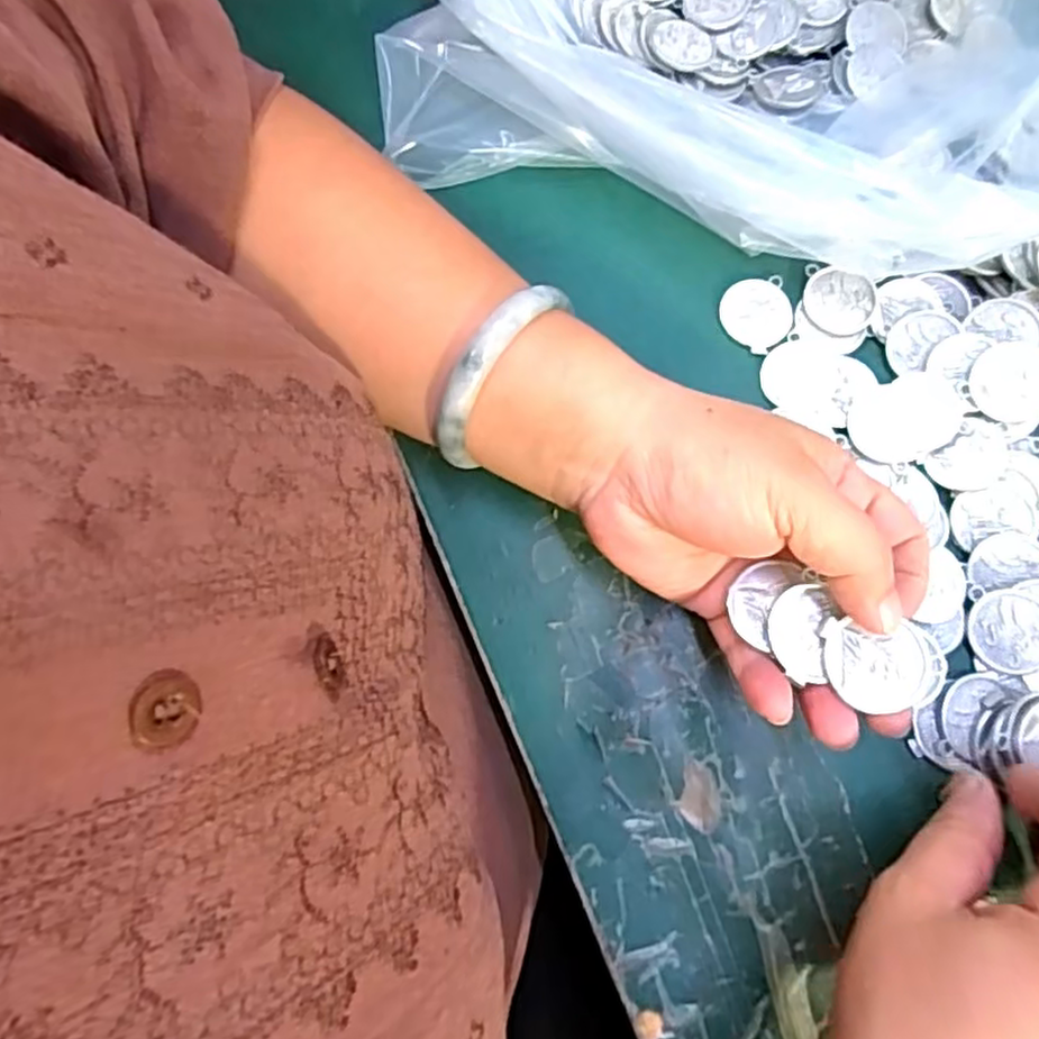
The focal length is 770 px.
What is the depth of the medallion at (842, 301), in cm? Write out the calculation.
Edges: (802, 293), (873, 313)
Physical size ~ 3.0 cm
Apparent size = sqrt((873 - 802)**2 + (313 - 293)**2) = 74 px
Distance = focal length * physical size / apparent size = 770 * 3.0 / 74 = 31.2 cm
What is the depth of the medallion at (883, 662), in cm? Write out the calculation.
Edges: (823, 667), (946, 667)
Physical size ~ 3.7 cm
Apparent size = 946 - 823 = 123 px
Distance = focal length * physical size / apparent size = 770 * 3.7 / 123 = 23.2 cm
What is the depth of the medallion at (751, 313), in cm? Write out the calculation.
Edges: (759, 278), (760, 357)
Physical size ~ 3.2 cm
Apparent size = sqrt((760 - 759)**2 + (357 - 278)**2) = 79 px
Distance = focal length * physical size / apparent size = 770 * 3.2 / 79 = 31.2 cm
